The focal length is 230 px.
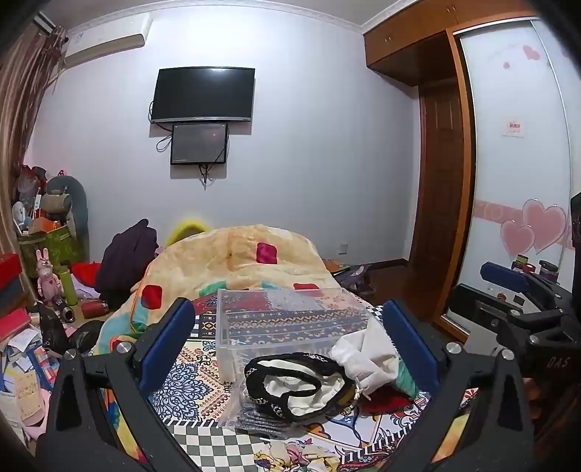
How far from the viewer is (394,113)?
187.3 cm

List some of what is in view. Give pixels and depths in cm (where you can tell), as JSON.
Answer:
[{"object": "clear plastic box", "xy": [285, 321]}, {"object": "folded yellow quilt", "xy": [230, 263], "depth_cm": 81.5}, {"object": "white drawstring bag", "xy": [366, 358], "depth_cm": 23.5}, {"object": "black-and-white pouch", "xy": [296, 388], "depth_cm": 22.9}, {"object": "sliding door", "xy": [517, 145]}, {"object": "floral scrunchie", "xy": [293, 457]}]

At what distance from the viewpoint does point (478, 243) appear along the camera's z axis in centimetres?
98.3

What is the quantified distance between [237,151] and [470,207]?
62.94 inches

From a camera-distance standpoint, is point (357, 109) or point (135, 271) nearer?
point (135, 271)

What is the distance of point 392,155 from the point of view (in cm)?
197.8

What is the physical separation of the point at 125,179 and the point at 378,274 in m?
2.393

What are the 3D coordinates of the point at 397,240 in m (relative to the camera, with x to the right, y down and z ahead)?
(1.161, 0.046, 2.267)

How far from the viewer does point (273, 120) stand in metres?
1.550

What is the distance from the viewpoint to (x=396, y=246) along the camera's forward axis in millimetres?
2291

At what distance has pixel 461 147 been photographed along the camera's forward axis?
1.490 metres

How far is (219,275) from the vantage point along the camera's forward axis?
0.750 m

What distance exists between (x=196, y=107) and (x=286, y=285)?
52.78 inches

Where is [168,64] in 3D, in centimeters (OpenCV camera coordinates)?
(-92.7, -130.2, 115.2)

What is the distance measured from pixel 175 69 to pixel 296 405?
73.42 inches

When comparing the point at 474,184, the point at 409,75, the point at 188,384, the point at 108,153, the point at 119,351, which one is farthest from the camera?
the point at 409,75

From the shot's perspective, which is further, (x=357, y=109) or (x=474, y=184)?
(x=357, y=109)

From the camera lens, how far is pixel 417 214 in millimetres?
2137
